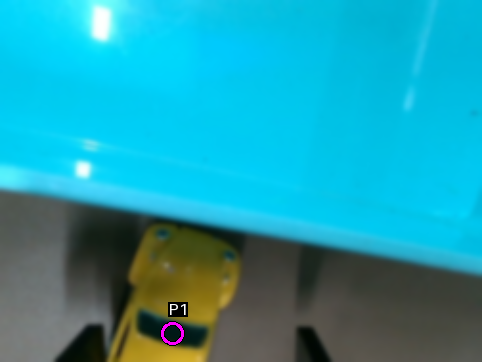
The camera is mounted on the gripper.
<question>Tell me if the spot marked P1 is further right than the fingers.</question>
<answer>Nope.</answer>
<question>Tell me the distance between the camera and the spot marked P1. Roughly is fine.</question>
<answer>About 14 cm.</answer>
